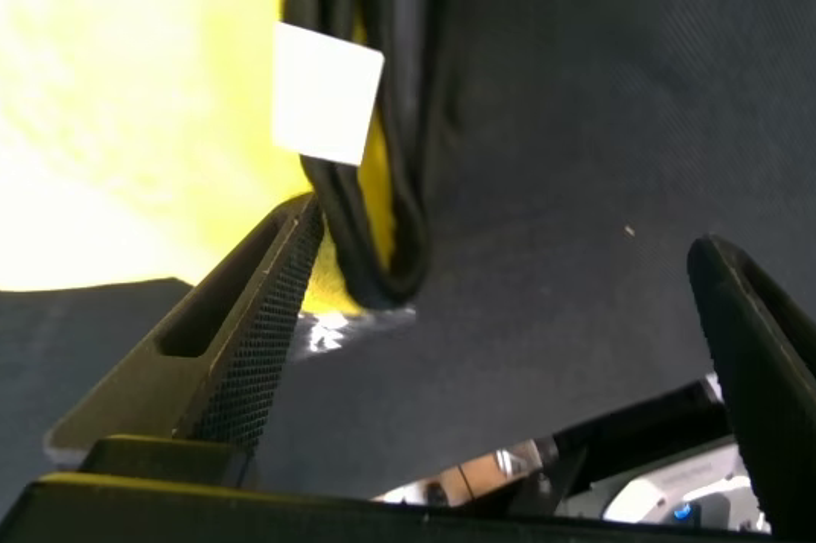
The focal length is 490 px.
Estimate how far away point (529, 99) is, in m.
0.167
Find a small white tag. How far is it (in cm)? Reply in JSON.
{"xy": [328, 69], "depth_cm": 13.8}
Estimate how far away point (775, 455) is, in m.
0.082
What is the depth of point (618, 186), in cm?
19.8
